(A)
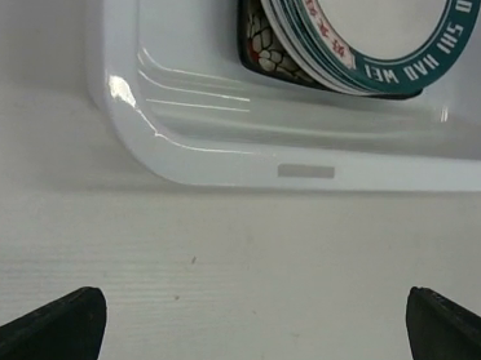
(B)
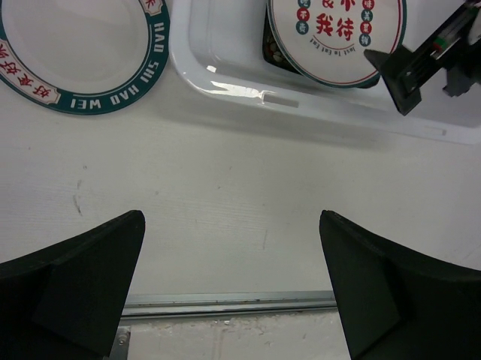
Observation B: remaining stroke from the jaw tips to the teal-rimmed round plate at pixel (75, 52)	24.3 centimeters
